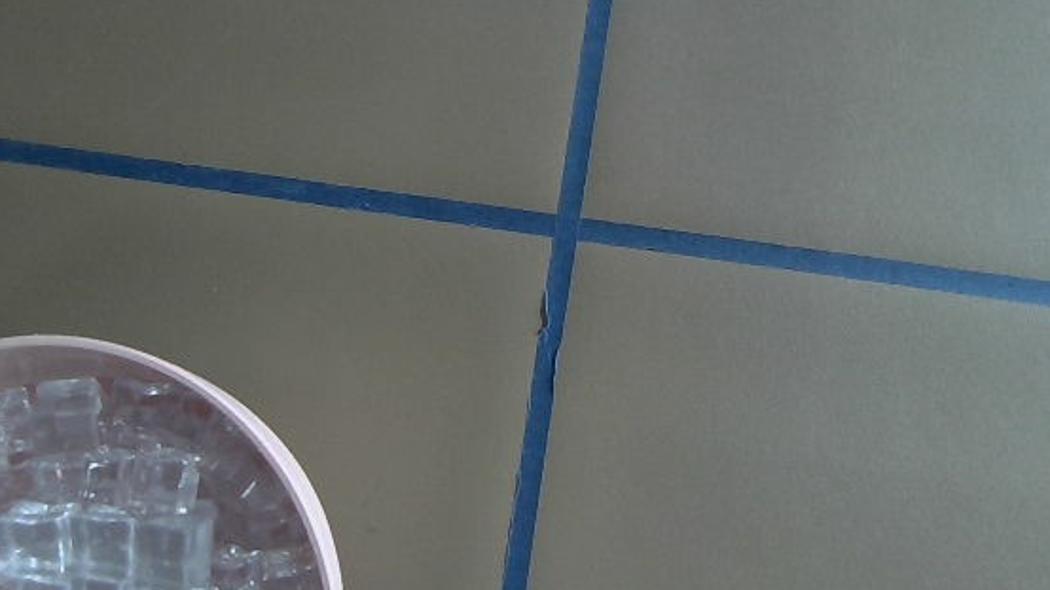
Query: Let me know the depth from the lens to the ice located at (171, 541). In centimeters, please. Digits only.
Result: 32.3
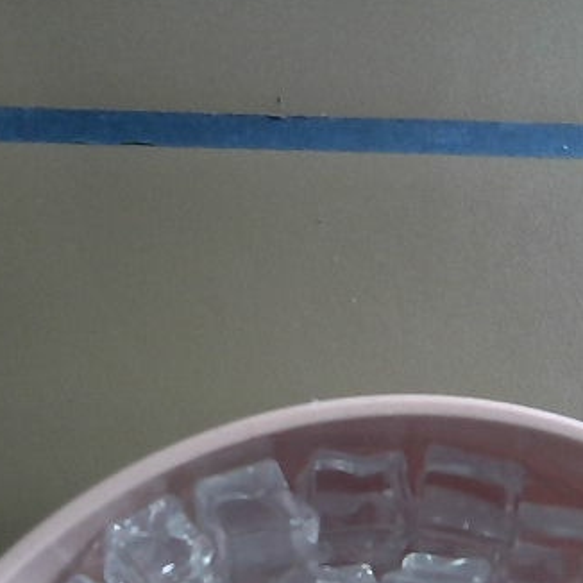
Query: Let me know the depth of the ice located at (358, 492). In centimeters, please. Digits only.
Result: 19.2
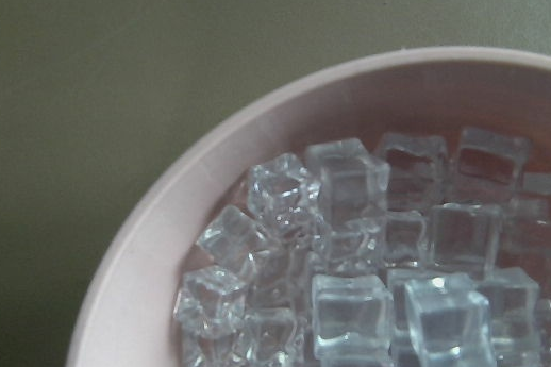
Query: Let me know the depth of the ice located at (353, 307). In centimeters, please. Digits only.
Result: 16.1
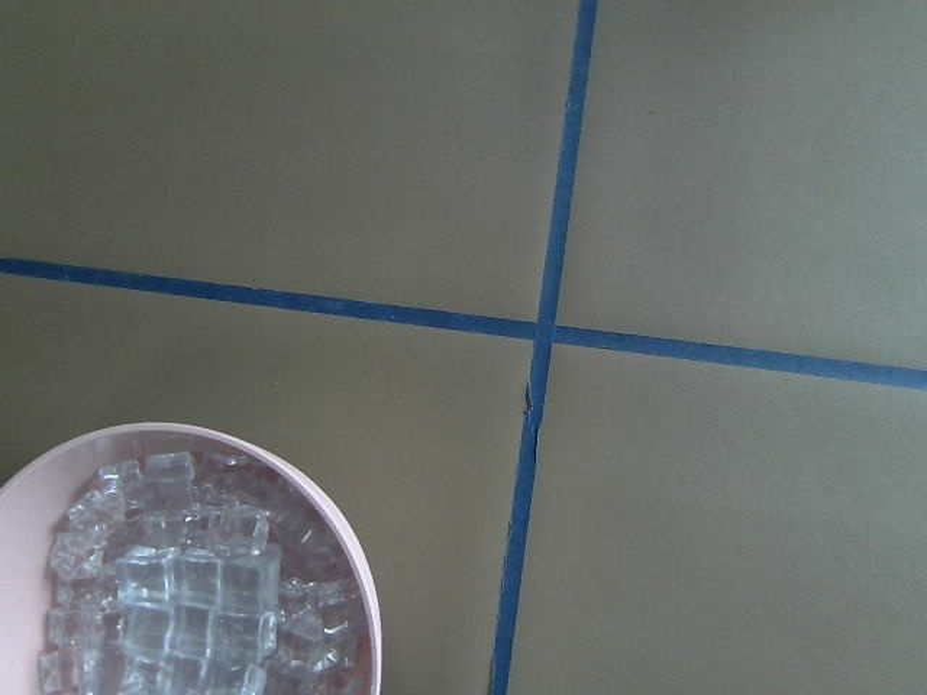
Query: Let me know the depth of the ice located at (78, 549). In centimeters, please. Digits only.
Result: 34.0
